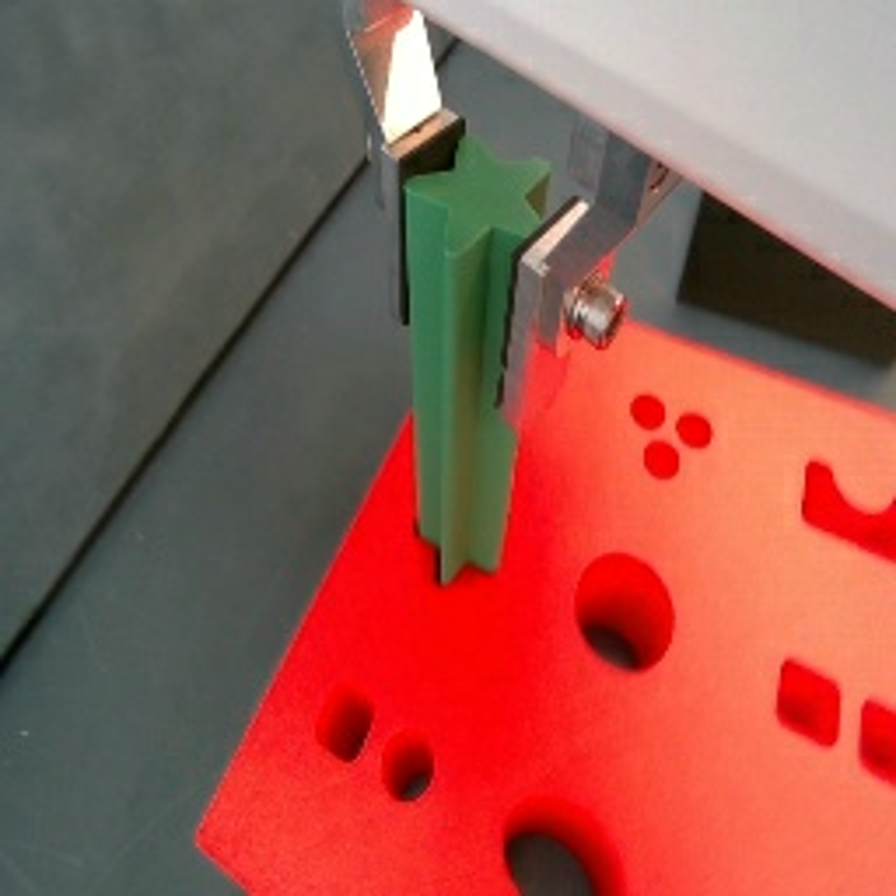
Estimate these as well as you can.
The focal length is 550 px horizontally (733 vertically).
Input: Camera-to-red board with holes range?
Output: 18.7 centimetres.
